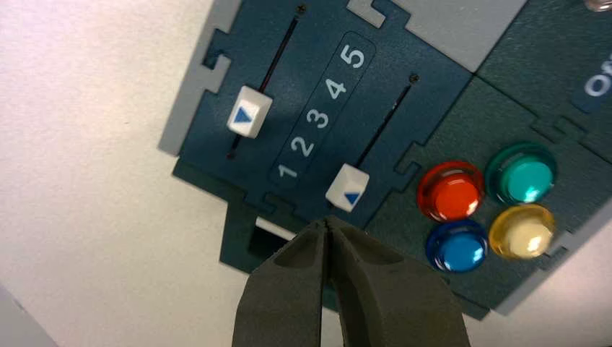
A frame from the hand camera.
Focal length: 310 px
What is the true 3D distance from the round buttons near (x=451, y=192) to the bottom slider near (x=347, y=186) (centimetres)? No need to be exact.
5 centimeters
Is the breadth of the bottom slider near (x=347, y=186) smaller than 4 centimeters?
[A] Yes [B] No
[A] Yes
